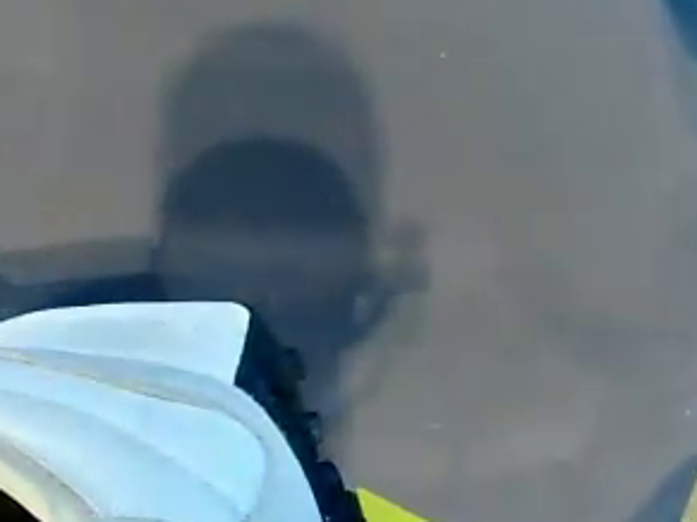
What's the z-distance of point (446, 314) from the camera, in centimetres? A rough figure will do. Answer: 25 cm.
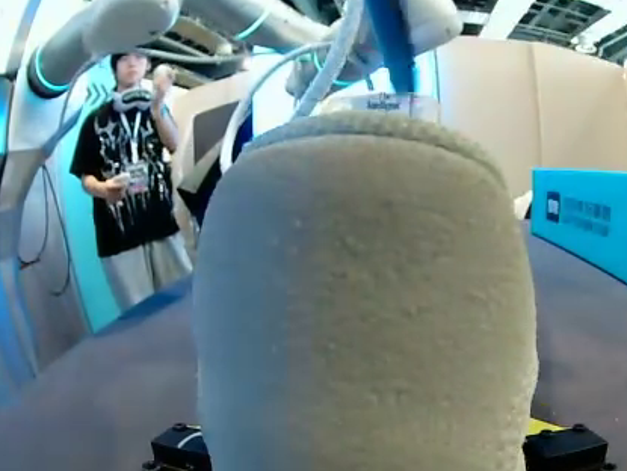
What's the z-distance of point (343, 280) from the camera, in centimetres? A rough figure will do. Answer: 5 cm.
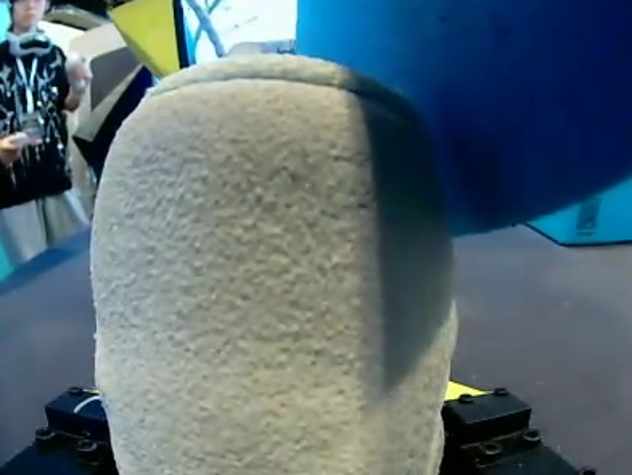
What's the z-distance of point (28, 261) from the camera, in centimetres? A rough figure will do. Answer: 30 cm.
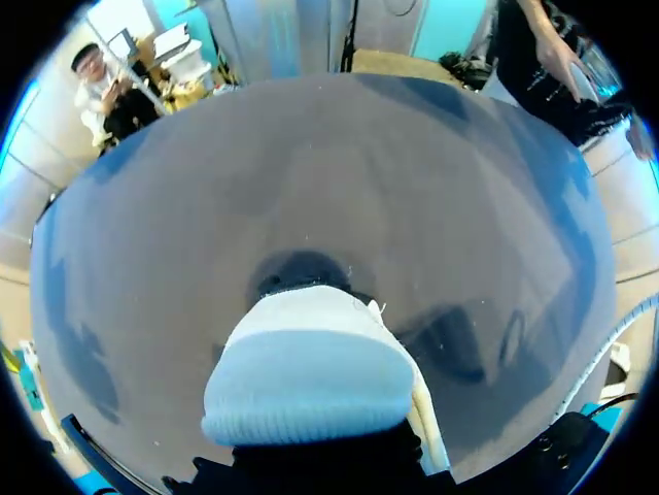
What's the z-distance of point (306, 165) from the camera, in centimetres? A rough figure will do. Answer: 17 cm.
